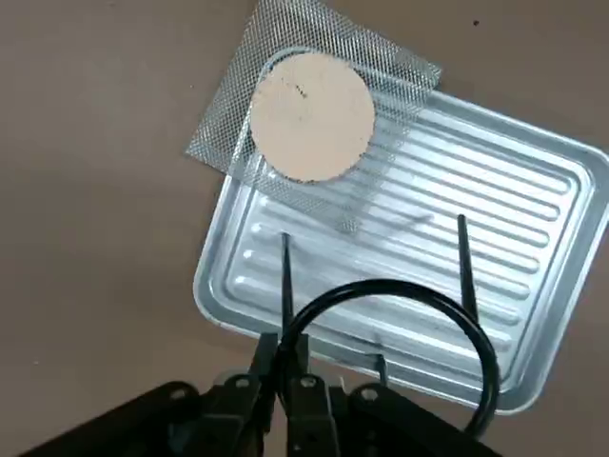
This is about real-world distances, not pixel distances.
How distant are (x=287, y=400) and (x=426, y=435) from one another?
4.6 cm

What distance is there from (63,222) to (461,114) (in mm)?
292

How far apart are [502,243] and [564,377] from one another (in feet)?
0.374

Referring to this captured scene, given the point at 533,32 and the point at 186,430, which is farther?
the point at 533,32

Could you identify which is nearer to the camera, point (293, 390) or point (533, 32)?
point (293, 390)

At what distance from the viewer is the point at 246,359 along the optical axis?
27.1cm

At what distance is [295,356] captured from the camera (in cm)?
12.8

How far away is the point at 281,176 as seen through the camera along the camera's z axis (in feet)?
0.846

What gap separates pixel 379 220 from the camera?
263 millimetres

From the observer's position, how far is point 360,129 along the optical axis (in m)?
0.249

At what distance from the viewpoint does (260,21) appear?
25.1cm

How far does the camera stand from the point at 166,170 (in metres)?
0.262

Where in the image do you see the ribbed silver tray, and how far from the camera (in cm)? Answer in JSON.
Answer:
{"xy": [514, 208], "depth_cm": 26.2}

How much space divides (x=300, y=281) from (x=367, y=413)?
17.0cm

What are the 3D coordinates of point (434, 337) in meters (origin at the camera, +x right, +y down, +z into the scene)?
(0.093, 0.075, 0.268)

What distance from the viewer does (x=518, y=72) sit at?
25.8 cm

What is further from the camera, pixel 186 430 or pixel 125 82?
pixel 125 82

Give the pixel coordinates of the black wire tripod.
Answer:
(382,286)

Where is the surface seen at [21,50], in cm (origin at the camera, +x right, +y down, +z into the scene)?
(-19.8, -12.7, 25.5)
